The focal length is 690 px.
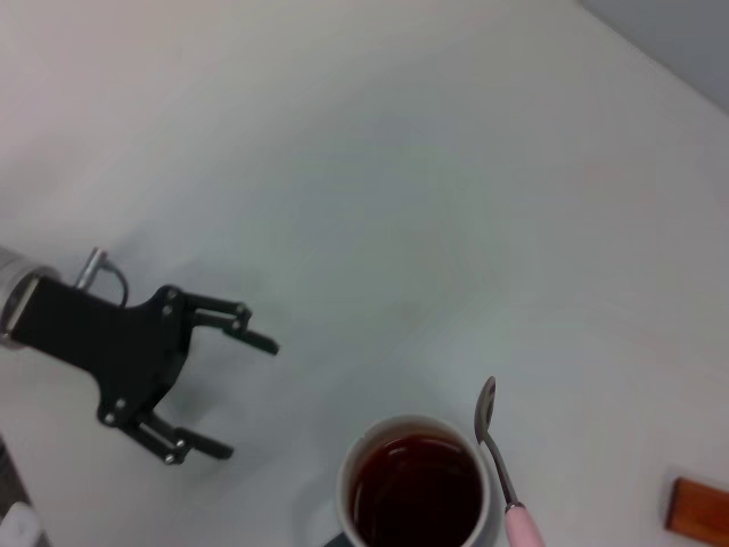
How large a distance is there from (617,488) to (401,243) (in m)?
0.219

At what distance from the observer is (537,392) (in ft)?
1.481

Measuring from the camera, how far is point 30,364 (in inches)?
20.01

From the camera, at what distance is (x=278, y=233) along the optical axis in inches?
20.92

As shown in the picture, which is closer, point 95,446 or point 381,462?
point 381,462

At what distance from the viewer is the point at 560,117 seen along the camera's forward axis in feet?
1.788

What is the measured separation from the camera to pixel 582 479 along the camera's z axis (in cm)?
42.5

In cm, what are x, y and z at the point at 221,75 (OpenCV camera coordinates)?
(-13.2, -17.5, 61.0)

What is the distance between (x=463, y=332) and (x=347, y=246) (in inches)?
4.32

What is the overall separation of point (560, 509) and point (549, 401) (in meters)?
0.066

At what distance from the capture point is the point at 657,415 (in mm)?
437

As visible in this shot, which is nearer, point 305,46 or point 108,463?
point 108,463

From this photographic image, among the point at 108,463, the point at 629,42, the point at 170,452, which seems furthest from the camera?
the point at 629,42

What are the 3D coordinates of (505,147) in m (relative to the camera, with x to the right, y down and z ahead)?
(0.104, -0.099, 0.539)

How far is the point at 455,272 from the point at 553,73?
0.197 meters

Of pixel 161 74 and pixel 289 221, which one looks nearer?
pixel 289 221

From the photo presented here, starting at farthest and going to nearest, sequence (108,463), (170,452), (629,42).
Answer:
(629,42) > (108,463) > (170,452)

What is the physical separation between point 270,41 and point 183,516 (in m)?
0.405

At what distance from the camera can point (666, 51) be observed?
559 mm

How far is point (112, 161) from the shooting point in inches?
22.95

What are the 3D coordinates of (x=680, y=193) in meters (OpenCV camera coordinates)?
(0.223, -0.059, 0.504)

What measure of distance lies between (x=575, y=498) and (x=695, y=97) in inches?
12.72

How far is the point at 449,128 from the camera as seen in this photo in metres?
0.554
